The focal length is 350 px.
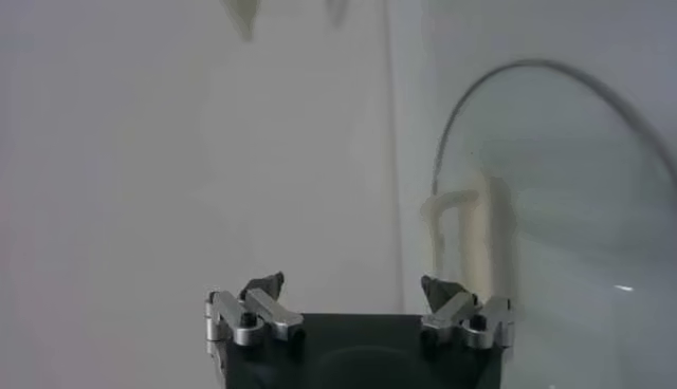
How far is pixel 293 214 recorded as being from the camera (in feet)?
1.850

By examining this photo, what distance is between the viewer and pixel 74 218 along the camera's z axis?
1.752ft

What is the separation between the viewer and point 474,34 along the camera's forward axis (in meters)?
0.292

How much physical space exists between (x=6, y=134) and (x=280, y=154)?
40.0cm

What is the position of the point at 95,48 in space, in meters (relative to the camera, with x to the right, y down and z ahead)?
(-0.359, -0.217, 0.505)

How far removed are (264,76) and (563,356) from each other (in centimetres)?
49.3

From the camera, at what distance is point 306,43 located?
52.8 cm

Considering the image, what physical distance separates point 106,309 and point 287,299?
291 mm

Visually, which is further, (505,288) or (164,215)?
(164,215)

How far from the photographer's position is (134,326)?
56.7 centimetres

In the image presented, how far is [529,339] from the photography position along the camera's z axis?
10.17 inches

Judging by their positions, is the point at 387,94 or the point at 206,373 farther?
the point at 206,373

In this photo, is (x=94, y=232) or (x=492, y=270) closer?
(x=492, y=270)

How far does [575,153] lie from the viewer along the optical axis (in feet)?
0.662

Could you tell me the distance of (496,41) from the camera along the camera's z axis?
10.39 inches

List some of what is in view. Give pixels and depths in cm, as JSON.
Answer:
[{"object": "lid", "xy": [561, 189], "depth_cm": 21.5}]

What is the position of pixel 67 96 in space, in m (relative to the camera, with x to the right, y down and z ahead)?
(-0.405, -0.147, 0.510)

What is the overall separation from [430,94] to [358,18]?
0.218 m
